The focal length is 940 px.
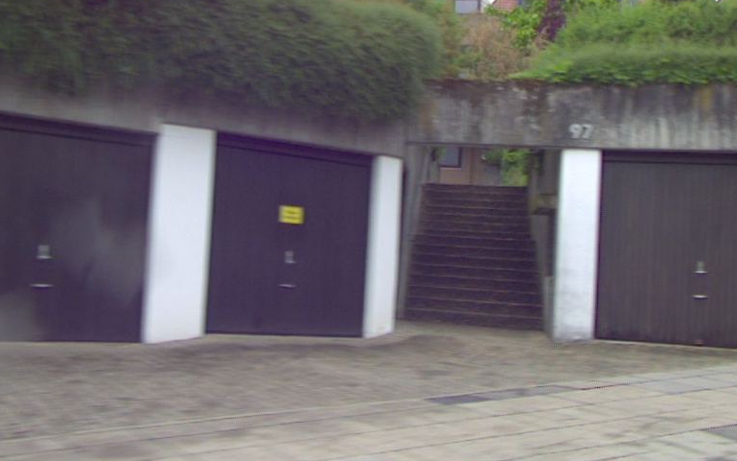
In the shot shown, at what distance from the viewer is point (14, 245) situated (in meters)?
9.88

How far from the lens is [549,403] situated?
7.56 m

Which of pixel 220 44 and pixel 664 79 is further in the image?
pixel 664 79

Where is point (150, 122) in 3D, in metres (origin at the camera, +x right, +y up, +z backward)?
(-2.51, 1.19, -10.66)

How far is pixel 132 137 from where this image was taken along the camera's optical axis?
35.1 ft

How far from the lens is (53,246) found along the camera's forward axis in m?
10.1

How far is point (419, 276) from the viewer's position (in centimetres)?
1515

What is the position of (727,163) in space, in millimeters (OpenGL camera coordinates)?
(4454, 810, -12341)

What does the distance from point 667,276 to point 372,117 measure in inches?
165

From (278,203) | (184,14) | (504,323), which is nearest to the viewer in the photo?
(184,14)

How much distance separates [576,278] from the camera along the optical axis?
12.4 m

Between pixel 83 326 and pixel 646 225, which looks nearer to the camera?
pixel 83 326

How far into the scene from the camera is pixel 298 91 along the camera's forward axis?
11.4 metres

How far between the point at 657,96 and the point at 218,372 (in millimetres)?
6744

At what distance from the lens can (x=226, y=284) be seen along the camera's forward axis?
11.5m

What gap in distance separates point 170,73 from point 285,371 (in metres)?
3.62

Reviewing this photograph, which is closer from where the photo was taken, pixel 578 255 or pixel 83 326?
pixel 83 326

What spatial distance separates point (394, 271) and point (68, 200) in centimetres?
557

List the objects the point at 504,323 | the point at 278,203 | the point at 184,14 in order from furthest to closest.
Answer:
the point at 504,323 > the point at 278,203 > the point at 184,14

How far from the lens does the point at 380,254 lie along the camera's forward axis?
12.7 m

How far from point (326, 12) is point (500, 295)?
532cm

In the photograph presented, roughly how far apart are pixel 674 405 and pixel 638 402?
0.88 ft

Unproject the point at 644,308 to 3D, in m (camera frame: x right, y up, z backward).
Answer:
(3.44, -0.94, -12.37)
